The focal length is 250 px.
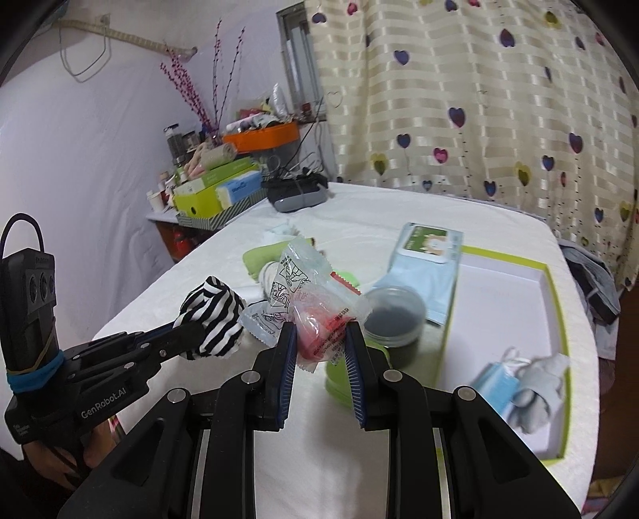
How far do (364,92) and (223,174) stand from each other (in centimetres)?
49.7

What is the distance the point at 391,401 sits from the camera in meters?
0.070

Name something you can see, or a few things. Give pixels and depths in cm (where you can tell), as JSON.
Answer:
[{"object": "wipes pack", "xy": [427, 260], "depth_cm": 25.4}, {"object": "grey cloth", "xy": [539, 395]}, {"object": "grey-lidded jar", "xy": [393, 315], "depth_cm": 21.9}, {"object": "blue face mask", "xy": [495, 383], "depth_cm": 15.1}]

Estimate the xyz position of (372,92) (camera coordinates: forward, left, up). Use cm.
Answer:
(58.8, -16.3, 52.4)

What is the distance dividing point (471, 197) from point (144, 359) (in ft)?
2.829

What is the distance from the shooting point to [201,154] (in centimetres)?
95.4

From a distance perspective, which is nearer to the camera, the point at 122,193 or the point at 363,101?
the point at 363,101

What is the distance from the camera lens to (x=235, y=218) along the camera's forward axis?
2.158ft

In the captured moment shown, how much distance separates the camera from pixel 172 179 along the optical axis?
0.856 metres

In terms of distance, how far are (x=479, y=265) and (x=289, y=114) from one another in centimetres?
87.3

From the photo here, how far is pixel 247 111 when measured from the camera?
802mm

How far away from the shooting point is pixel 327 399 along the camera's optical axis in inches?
8.48

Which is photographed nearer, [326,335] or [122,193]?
[326,335]

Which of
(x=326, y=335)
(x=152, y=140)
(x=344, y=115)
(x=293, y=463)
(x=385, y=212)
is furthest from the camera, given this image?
(x=152, y=140)

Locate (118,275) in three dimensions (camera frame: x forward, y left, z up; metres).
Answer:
(0.921, 0.992, -0.040)

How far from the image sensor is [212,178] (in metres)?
0.647

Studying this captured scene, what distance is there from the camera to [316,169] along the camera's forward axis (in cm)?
90.7

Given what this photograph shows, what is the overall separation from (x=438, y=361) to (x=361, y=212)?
1.225 feet
